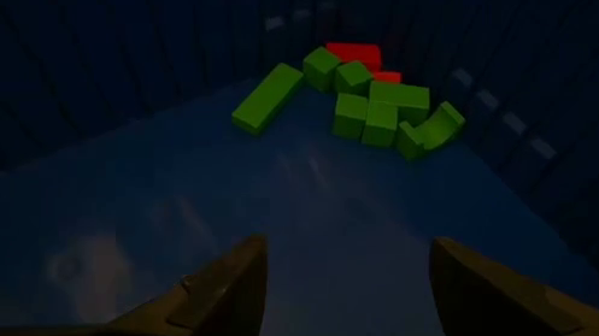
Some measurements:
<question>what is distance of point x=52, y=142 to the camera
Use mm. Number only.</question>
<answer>353</answer>
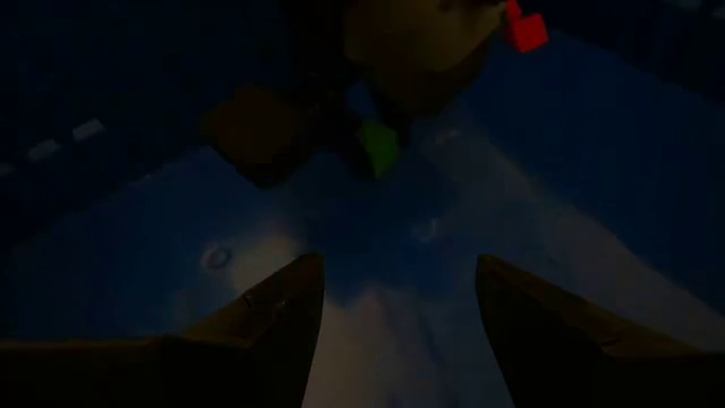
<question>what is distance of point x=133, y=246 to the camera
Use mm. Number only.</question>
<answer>278</answer>
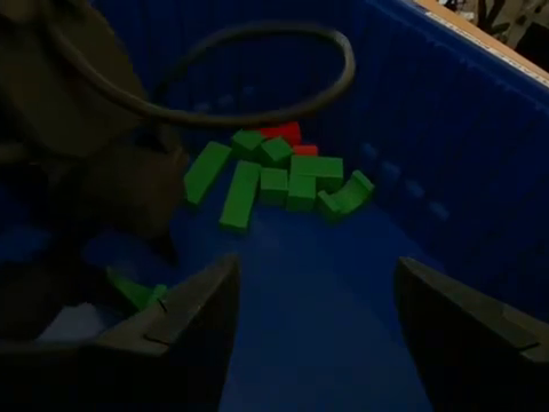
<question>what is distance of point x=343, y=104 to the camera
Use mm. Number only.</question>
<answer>402</answer>
